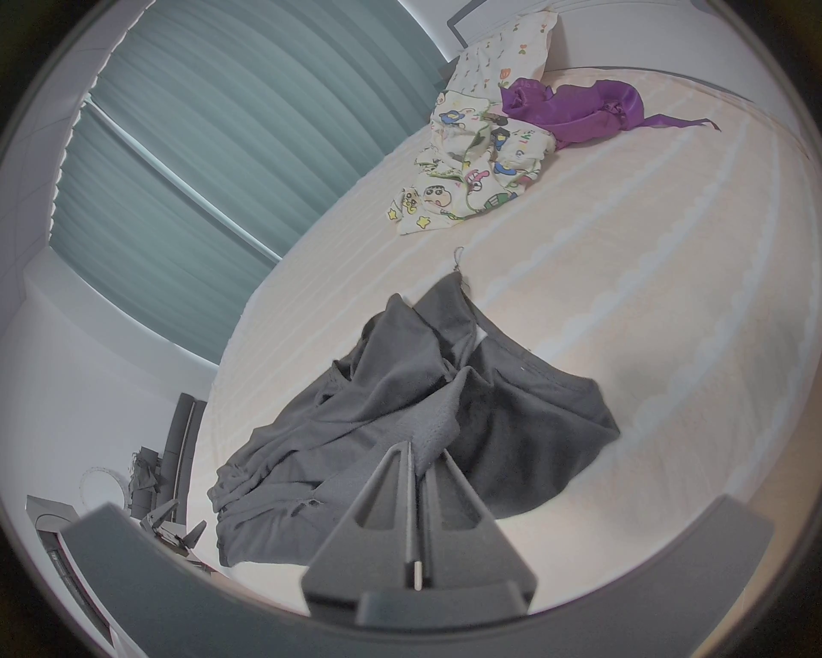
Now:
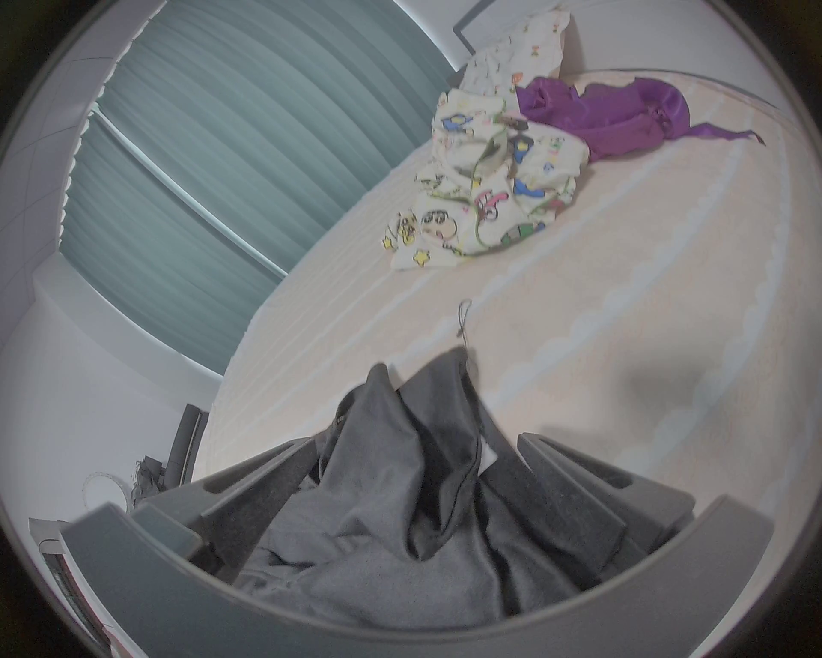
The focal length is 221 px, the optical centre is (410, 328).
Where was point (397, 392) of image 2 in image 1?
[412, 308]
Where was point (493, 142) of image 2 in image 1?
[480, 134]
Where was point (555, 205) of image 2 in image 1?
[524, 180]
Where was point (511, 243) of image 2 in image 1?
[491, 208]
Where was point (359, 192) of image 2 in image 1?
[352, 178]
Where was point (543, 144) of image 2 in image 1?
[517, 135]
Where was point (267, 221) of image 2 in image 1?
[262, 207]
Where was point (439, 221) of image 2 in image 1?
[438, 193]
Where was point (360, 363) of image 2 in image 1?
[376, 302]
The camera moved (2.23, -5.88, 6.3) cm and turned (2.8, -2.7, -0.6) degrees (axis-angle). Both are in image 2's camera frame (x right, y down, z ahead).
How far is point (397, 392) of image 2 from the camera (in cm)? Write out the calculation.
Same point in image 1: (412, 308)
Lens distortion: small
Corrected for the turn = (412, 308) rotated by (-2.8, 2.7, 0.6) degrees = (423, 319)
Parallax in y = 319 − 392 = -73 px
Pixels from centre = 319 − 328 = -9 px
Depth = (focal length × move down − pixels from centre × move ahead) / parallax = (221 × (-5.88) − (-9) × 6.3) / (-73) = (-1299.48 − (-56.7)) / (-73) = -1242.78 / (-73) = 17.0 cm
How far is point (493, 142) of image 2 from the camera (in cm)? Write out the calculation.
Same point in image 1: (480, 134)
Lens distortion: too large to triangulate
Depth by eye ≈ 16.3 cm
